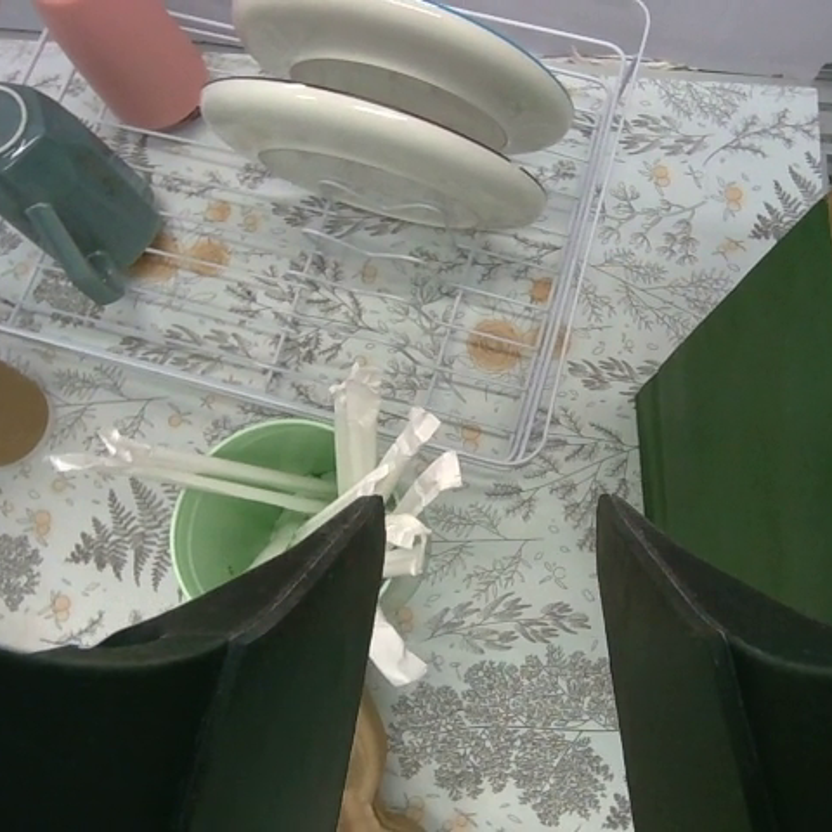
What left-right shift would put the TCP in line with the paper cup near x=2, y=425? No need to be exact. Left 12 inches
How far must the jaws travel forward to reach the level of the paper cup near x=2, y=425? No need to be exact. 7 inches
